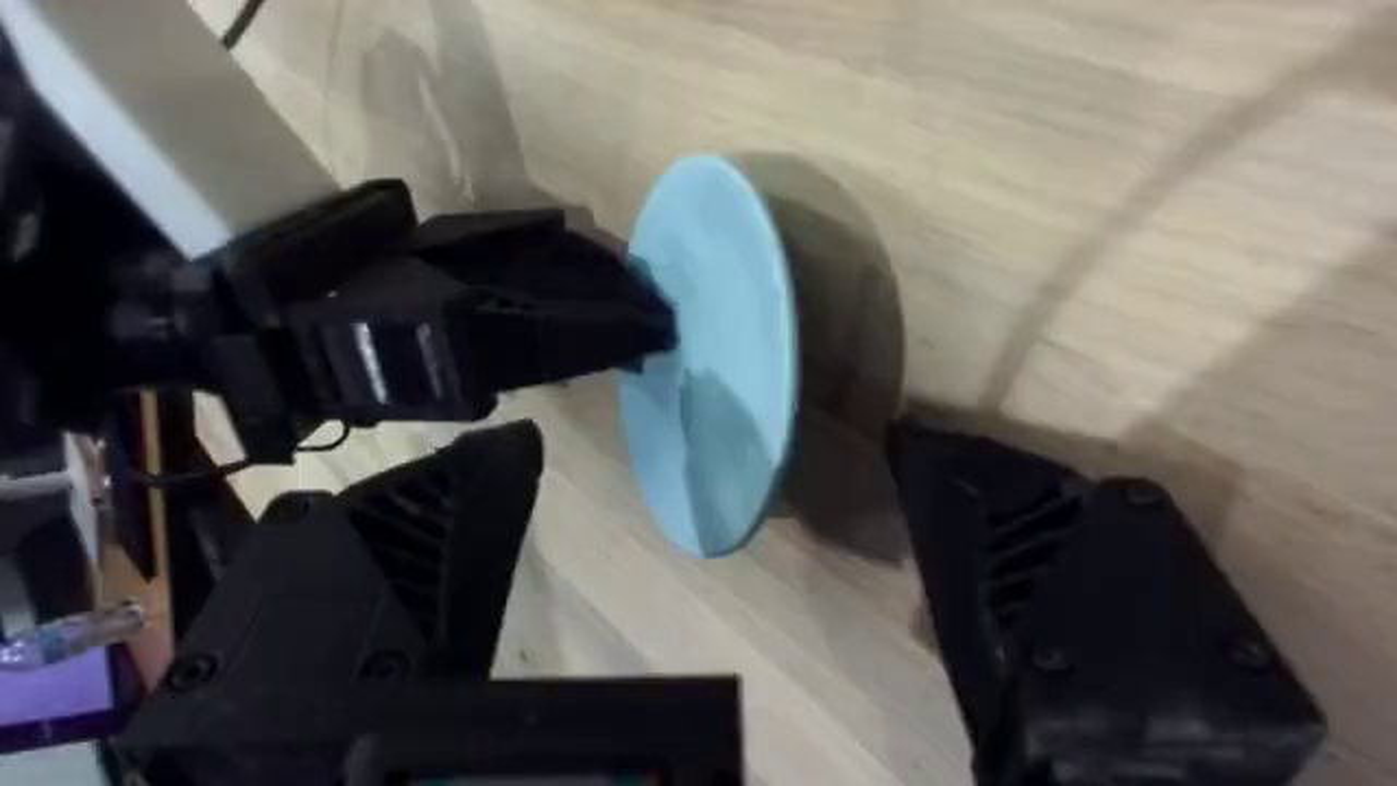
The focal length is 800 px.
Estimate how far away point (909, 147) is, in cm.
20.1
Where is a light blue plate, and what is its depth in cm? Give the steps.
Location: (710, 394)
Edge pixels: (698, 553), (723, 161)
Size in pixels = √((723 - 698)² + (553 - 161)²) = 393 px
True size ≈ 11.4 cm
Depth = focal length · true size / size in pixels = 800 · 11.4 / 393 = 23.2 cm
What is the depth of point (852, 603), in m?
0.237
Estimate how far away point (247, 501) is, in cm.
64.0
